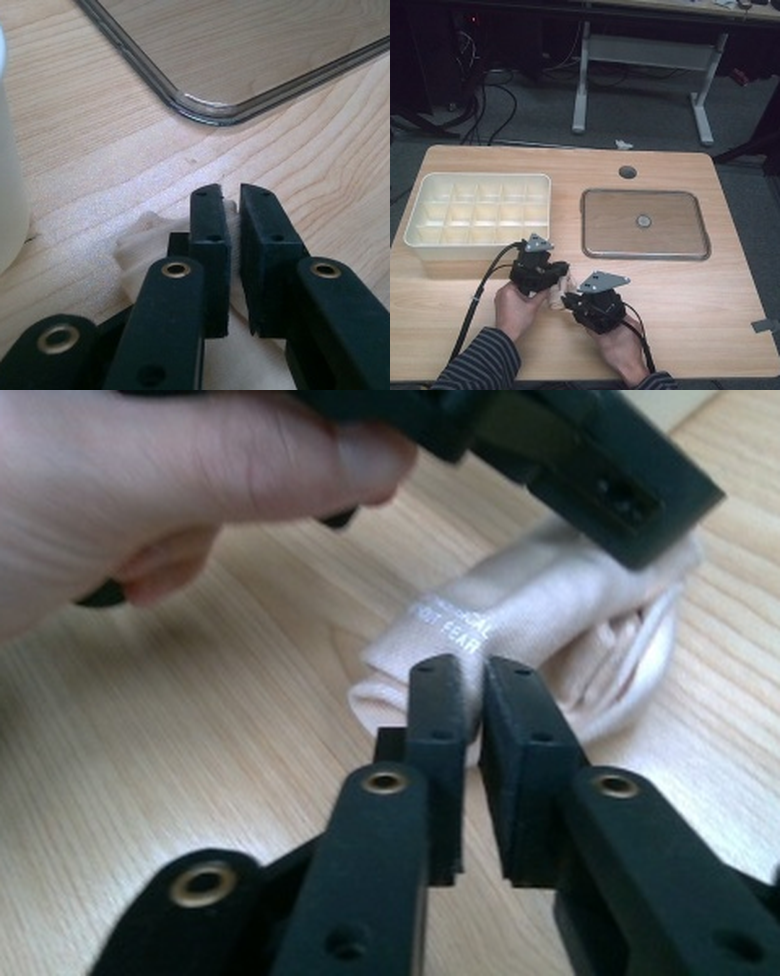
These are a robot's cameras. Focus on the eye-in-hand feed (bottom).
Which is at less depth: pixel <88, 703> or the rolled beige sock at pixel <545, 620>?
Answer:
the rolled beige sock at pixel <545, 620>
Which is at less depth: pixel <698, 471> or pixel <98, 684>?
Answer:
pixel <698, 471>
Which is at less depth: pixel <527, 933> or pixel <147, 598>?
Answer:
pixel <527, 933>
